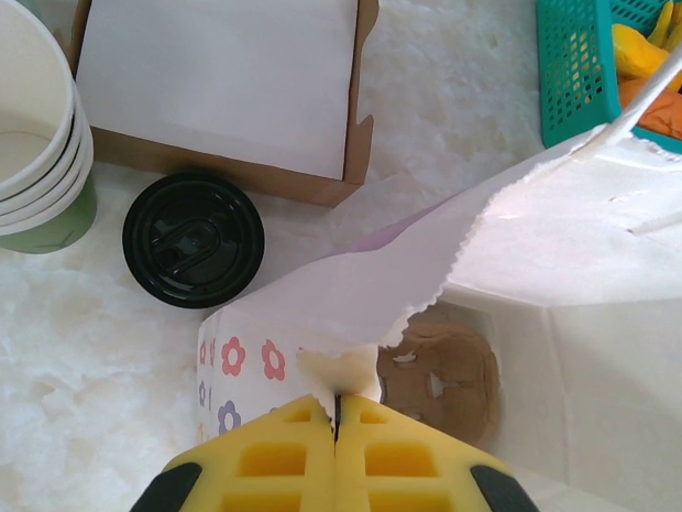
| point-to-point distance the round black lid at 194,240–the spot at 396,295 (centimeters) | 24.5 |
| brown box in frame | Y |
